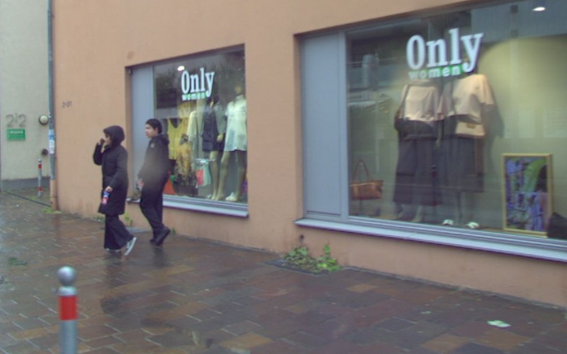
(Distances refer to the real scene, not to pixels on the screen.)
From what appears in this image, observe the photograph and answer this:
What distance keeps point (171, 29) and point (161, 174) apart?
232 centimetres

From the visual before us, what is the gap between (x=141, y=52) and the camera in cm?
924

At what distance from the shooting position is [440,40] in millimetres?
6554

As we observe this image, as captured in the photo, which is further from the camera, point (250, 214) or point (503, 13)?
point (250, 214)

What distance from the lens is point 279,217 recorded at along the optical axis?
289 inches

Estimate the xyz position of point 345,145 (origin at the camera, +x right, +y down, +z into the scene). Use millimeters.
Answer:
(683, -362, 6787)

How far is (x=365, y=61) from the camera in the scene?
7.15 meters

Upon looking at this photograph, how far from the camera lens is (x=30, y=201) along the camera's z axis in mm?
15385

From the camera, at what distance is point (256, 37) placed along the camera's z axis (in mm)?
7453

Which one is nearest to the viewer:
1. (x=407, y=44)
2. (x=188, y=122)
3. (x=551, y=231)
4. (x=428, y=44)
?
(x=551, y=231)

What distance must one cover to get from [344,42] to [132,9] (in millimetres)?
4327

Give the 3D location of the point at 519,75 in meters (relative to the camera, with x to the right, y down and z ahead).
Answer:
(2.34, -1.00, 6.22)

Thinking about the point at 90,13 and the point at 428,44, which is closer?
the point at 428,44

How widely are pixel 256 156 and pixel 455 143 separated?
243cm

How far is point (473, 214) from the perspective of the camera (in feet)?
21.8

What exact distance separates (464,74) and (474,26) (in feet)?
2.47

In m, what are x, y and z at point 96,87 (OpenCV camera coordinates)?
(-3.41, -1.58, 10.27)

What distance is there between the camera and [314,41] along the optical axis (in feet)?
22.9

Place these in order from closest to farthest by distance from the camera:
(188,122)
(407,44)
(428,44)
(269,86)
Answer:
1. (428,44)
2. (407,44)
3. (269,86)
4. (188,122)

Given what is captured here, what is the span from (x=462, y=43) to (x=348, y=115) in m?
1.46

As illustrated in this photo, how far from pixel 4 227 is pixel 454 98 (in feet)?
42.1

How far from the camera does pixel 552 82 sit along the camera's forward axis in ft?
19.8

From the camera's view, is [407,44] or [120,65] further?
[120,65]
